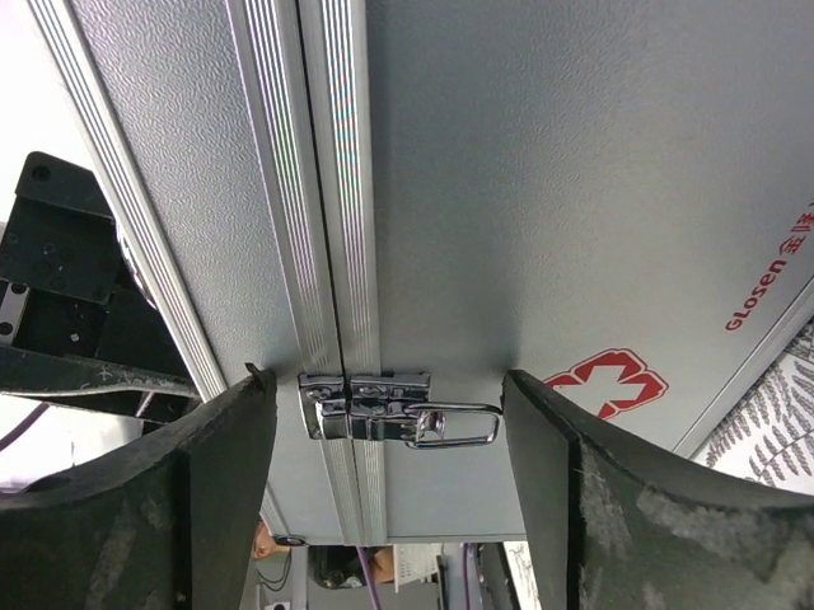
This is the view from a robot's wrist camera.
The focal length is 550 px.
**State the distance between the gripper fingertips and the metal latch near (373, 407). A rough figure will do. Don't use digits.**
one centimetre

